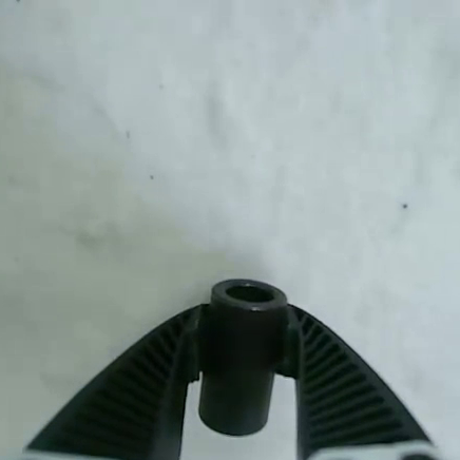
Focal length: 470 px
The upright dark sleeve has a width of 0.02 m.
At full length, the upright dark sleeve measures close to 0.04 m.
